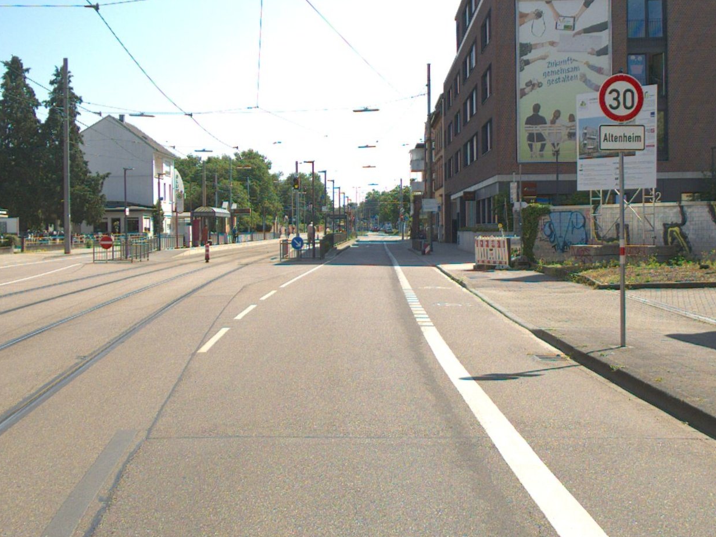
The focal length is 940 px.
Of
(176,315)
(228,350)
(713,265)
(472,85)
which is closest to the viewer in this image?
(228,350)

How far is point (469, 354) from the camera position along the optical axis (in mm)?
12160

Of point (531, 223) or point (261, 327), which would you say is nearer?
point (261, 327)

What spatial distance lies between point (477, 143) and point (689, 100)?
14.0 metres

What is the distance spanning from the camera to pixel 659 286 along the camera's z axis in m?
21.5

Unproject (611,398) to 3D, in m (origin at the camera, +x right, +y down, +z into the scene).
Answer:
(2.41, 1.18, 8.91)

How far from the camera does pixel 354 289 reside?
24.7m

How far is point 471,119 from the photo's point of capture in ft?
205

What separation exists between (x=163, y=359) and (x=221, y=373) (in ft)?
5.01

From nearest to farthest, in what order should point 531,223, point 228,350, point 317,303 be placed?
point 228,350 → point 317,303 → point 531,223

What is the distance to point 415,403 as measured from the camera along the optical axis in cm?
863

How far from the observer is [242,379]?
9.86m

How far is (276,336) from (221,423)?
637 centimetres

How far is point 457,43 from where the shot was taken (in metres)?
73.4

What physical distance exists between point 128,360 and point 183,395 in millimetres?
2751

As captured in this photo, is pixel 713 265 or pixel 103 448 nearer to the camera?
pixel 103 448

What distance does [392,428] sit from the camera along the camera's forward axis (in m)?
7.48

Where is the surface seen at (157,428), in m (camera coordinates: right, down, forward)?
(-1.56, 1.19, 7.42)

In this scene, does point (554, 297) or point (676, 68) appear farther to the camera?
point (676, 68)

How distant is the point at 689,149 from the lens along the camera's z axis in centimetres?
4883

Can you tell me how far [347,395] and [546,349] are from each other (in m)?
4.47

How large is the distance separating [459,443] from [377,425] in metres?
0.89

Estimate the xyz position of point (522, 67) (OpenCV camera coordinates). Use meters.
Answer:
(8.77, -10.22, 49.65)
